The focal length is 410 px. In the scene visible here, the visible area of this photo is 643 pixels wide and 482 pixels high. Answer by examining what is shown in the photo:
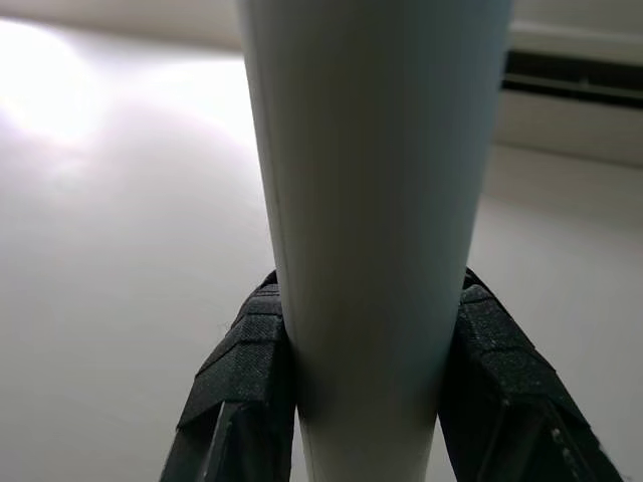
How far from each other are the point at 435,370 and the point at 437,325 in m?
0.011

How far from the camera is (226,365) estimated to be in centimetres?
6.5

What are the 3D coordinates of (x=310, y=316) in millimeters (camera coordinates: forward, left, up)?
(64, 2, -13)

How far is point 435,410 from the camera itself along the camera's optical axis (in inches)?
3.11

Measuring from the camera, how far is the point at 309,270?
2.38 inches

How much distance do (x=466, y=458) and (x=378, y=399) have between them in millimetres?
18

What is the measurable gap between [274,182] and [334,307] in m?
0.021

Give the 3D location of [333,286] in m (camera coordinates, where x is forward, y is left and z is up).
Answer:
(0.060, -0.001, -0.008)

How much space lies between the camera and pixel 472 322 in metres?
0.070

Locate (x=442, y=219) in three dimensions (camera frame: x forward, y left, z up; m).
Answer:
(0.057, -0.017, 0.002)

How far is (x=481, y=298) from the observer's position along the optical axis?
7.6 cm

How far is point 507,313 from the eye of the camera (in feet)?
0.243

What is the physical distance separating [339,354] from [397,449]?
0.029 meters

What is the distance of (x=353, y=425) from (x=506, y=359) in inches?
1.19

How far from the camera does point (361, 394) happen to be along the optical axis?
0.227ft

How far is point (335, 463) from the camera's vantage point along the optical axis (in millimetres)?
84

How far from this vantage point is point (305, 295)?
0.207 feet

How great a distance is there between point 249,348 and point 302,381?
0.013m
